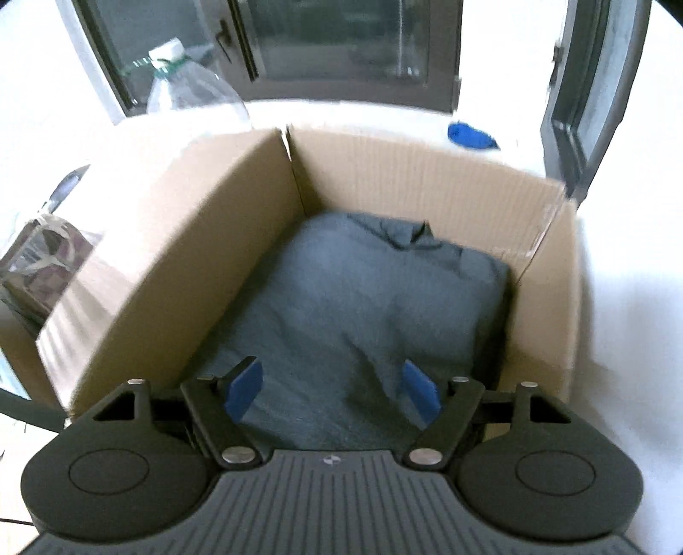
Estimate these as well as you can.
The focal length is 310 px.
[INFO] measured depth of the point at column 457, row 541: 0.03 metres
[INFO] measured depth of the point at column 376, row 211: 0.31 metres
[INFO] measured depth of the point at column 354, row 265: 0.29 metres
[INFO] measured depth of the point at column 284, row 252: 0.32 metres
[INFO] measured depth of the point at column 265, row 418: 0.23 metres
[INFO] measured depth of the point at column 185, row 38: 0.75 metres
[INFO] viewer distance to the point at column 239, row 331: 0.28 metres
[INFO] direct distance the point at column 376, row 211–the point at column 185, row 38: 1.02 metres
